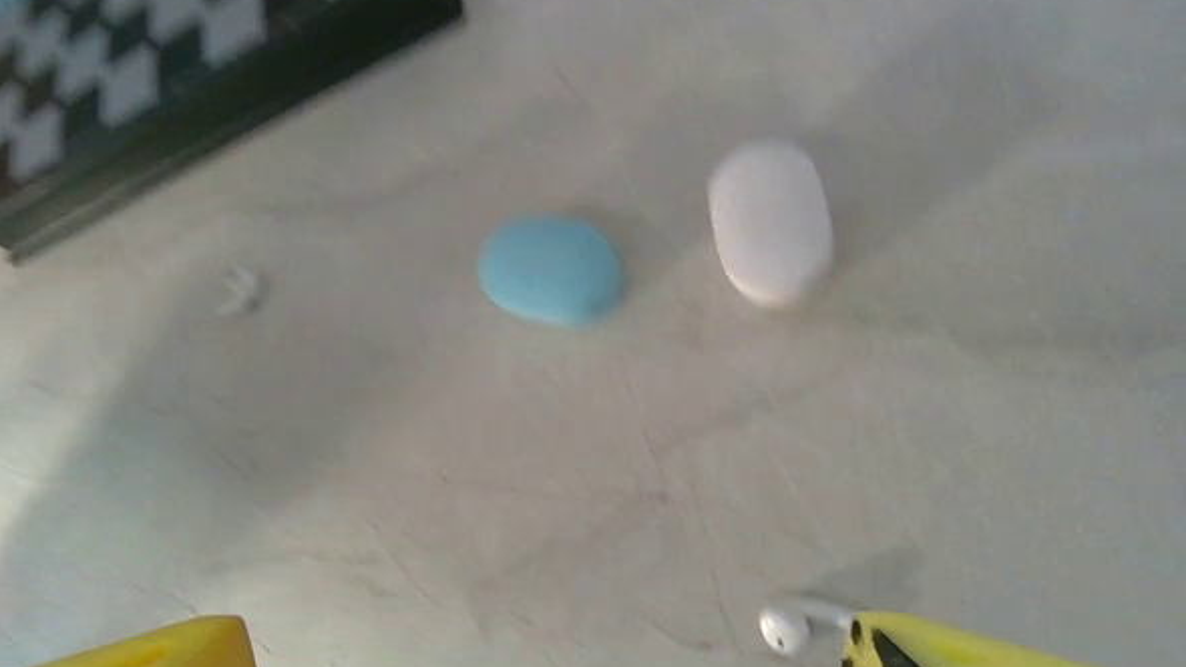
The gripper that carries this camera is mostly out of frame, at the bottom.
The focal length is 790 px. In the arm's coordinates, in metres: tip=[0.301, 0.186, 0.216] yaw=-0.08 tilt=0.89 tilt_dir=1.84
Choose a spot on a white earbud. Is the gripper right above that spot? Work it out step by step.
White earbud: pixel (795, 623)
Spot straight below the gripper: (776, 655)
Offset right in the picture ≈ 0.008 m
Offset up in the picture ≈ 0.010 m
Picture right, in the arm's axes = (cos(yaw), sin(yaw)) = (cos(-0.08), sin(-0.08)) = (0.997, -0.080)
Picture up, in the arm's axes = (-sin(yaw), cos(yaw)) = (0.080, 0.997)
Move = offset right * picture right + offset up * picture up = 0.008 * (0.997, -0.080) + 0.010 * (0.080, 0.997) = (0.009, 0.009) m
Target = tip + move = (0.301, 0.186) + (0.009, 0.009) = (0.310, 0.195) m
Distance to move = sqrt(0.009^2 + 0.009^2) = 0.013 m
Lined up (within 0.02 m)? 0.013 < 0.02, so yes
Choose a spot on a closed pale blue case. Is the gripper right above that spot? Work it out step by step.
Closed pale blue case: pixel (553, 268)
Spot straight below the gripper: (776, 655)
Offset right in the picture ≈ -0.066 m
Offset up in the picture ≈ 0.146 m
Picture right, in the arm's axes = (cos(yaw), sin(yaw)) = (cos(-0.08), sin(-0.08)) = (0.997, -0.080)
Picture up, in the arm's axes = (-sin(yaw), cos(yaw)) = (0.080, 0.997)
Move = offset right * picture right + offset up * picture up = -0.066 * (0.997, -0.080) + 0.146 * (0.080, 0.997) = (-0.054, 0.151) m
Target = tip + move = (0.301, 0.186) + (-0.054, 0.151) = (0.247, 0.337) m
Distance to move = sqrt((-0.054)^2 + 0.151^2) = 0.160 m
Lined up (within 0.02 m)? 0.160 >= 0.02, so no
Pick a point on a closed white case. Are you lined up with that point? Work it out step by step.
Closed white case: pixel (768, 221)
Spot straight below the gripper: (776, 655)
Offset right in the picture ≈ 0.018 m
Offset up in the picture ≈ 0.146 m
Picture right, in the arm's axes = (cos(yaw), sin(yaw)) = (cos(-0.08), sin(-0.08)) = (0.997, -0.080)
Picture up, in the arm's axes = (-sin(yaw), cos(yaw)) = (0.080, 0.997)
Move = offset right * picture right + offset up * picture up = 0.018 * (0.997, -0.080) + 0.146 * (0.080, 0.997) = (0.030, 0.144) m
Target = tip + move = (0.301, 0.186) + (0.030, 0.144) = (0.331, 0.330) m
Distance to move = sqrt(0.030^2 + 0.144^2) = 0.147 m
Lined up (within 0.02 m)? 0.147 >= 0.02, so no
